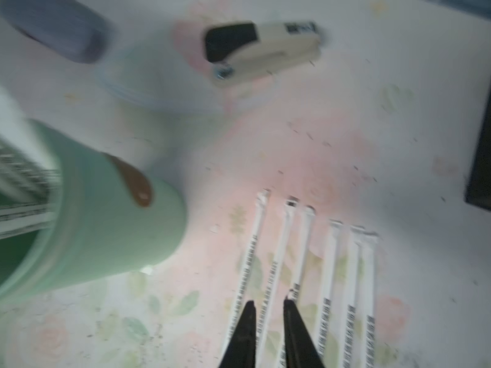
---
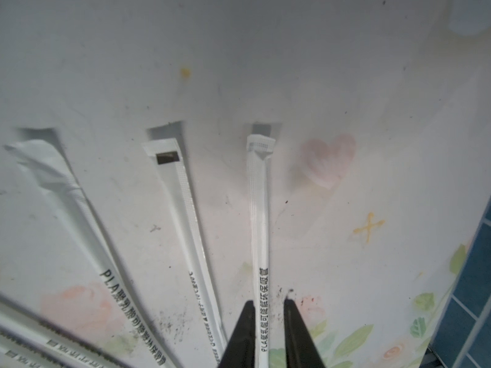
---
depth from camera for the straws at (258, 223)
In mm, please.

131 mm

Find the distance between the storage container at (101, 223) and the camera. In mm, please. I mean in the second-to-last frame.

149 mm

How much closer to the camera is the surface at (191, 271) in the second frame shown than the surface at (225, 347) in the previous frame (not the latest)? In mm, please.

93 mm

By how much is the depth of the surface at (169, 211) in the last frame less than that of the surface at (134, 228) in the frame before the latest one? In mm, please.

62 mm

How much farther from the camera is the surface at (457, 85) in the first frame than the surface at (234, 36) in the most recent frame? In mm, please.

159 mm

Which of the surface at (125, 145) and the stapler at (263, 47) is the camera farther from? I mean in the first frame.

the surface at (125, 145)

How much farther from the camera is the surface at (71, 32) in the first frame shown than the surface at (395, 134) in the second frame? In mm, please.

198 mm

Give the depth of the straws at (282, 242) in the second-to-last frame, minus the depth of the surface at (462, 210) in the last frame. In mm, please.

86 mm

